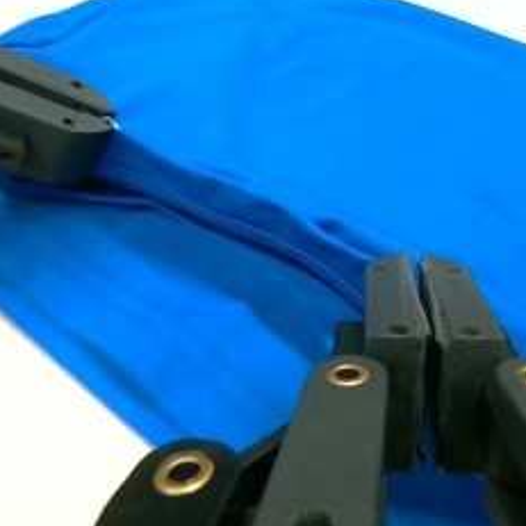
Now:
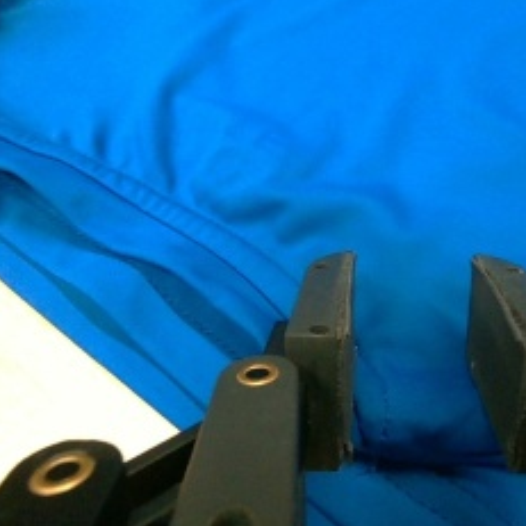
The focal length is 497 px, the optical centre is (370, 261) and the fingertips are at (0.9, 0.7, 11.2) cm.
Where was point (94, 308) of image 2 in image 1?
[117, 369]
